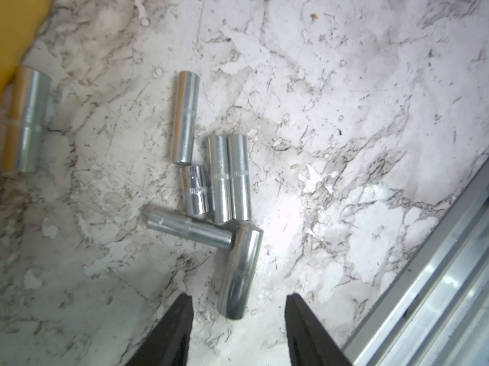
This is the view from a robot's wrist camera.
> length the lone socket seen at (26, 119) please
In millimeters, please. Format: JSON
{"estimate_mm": 44}
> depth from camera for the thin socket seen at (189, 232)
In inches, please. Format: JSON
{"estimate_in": 4.3}
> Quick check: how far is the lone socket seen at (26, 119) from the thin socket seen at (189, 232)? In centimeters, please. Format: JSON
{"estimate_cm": 8.9}
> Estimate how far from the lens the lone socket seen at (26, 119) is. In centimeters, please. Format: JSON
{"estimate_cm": 9.3}
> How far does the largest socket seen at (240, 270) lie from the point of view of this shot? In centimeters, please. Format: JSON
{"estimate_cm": 11.1}
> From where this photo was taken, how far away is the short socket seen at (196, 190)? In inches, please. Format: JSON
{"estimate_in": 4.3}
